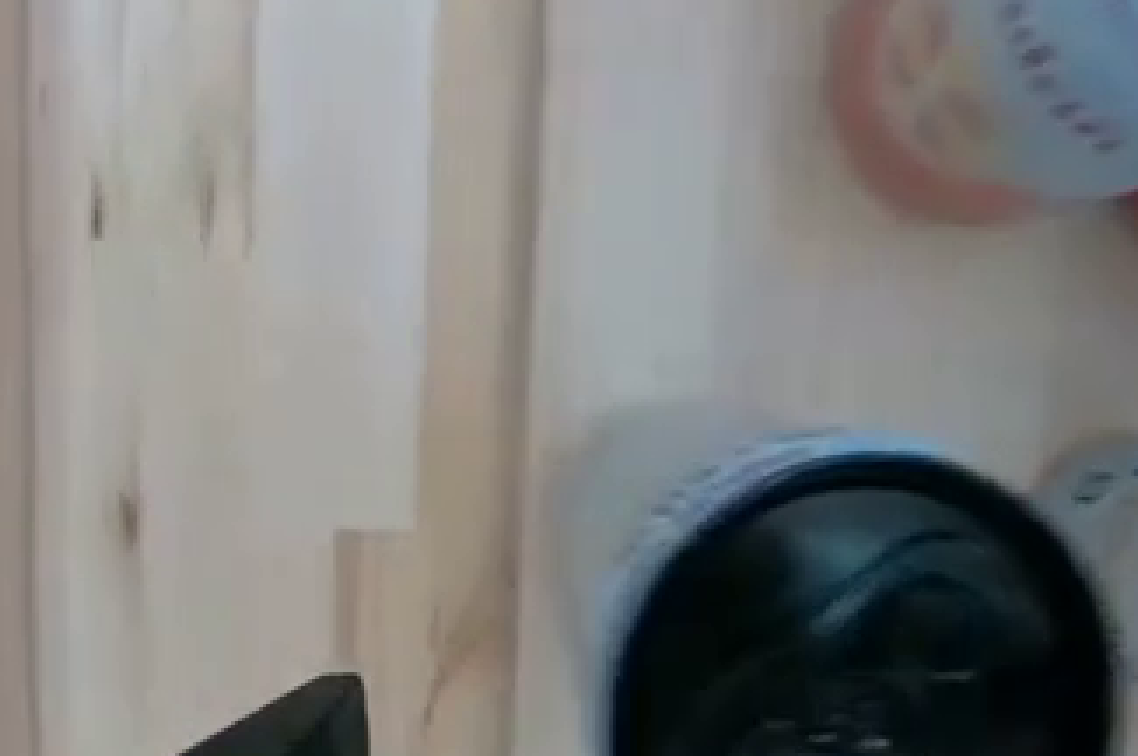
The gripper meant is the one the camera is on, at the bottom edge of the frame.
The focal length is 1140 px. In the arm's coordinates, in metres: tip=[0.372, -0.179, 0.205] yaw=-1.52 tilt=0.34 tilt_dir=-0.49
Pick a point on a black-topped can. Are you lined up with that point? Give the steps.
Black-topped can: pixel (835, 603)
Spot straight below the gripper: (758, 717)
Error right in the picture ≈ 0.009 m
Error up in the picture ≈ 0.012 m
Picture right, in the arm's axes = (cos(yaw), sin(yaw)) = (cos(-1.52), sin(-1.52)) = (0.051, -0.999)
Picture up, in the arm's axes = (-sin(yaw), cos(yaw)) = (0.999, 0.051)
Move = error right × picture right + error up × picture up = 0.009 × (0.051, -0.999) + 0.012 × (0.999, 0.051) = (0.012, -0.008) m
New position = tip + move = (0.372, -0.179) + (0.012, -0.008) = (0.384, -0.187) m
Distance to move = √(0.012² + (-0.008)²) = 0.014 m
Lined up (within 0.02 m)? 0.014 < 0.02, so yes
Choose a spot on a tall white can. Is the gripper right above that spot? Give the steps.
Tall white can: pixel (1090, 50)
Spot straight below the gripper: (758, 717)
Error right in the picture ≈ 0.057 m
Error up in the picture ≈ 0.086 m
Picture right, in the arm's axes = (cos(yaw), sin(yaw)) = (cos(-1.52), sin(-1.52)) = (0.051, -0.999)
Picture up, in the arm's axes = (-sin(yaw), cos(yaw)) = (0.999, 0.051)
Move = error right × picture right + error up × picture up = 0.057 × (0.051, -0.999) + 0.086 × (0.999, 0.051) = (0.089, -0.053) m
New position = tip + move = (0.372, -0.179) + (0.089, -0.053) = (0.461, -0.232) m
Distance to move = √(0.089² + (-0.053)²) = 0.104 m
Lined up (within 0.02 m)? 0.104 ≥ 0.02, so no
